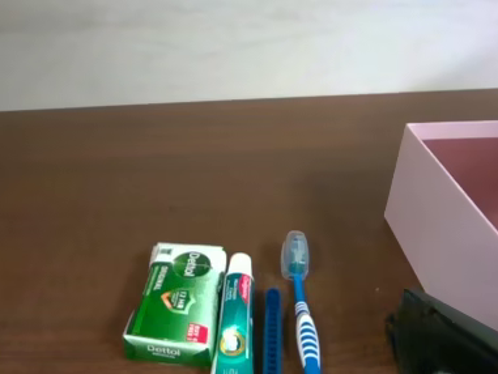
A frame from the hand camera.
(1) Should the gripper head left in the camera's view if it wants to get sideways closer to the blue toothbrush near (299, 311)?
Solution: No
(2) After a horizontal flip of this photo, the gripper would be on which side of the blue toothbrush near (299, 311): right or left?
Solution: Right
